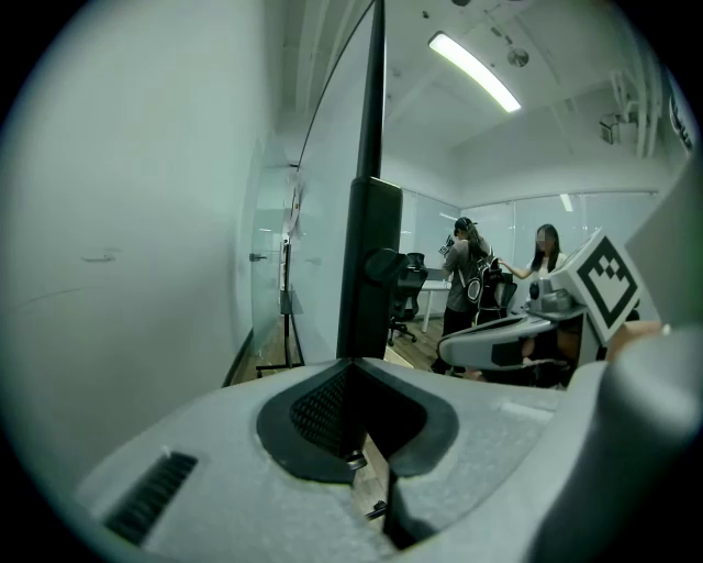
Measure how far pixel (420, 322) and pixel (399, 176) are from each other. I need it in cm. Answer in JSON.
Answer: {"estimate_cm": 265.9}
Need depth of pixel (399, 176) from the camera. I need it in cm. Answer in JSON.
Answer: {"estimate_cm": 257.3}
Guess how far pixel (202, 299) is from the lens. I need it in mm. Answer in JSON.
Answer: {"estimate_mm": 814}
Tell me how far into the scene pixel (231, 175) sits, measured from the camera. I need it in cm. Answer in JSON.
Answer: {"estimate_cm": 95.3}
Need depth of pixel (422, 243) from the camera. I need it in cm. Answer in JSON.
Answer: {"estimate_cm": 293.4}
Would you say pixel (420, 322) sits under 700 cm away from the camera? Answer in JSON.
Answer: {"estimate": true}
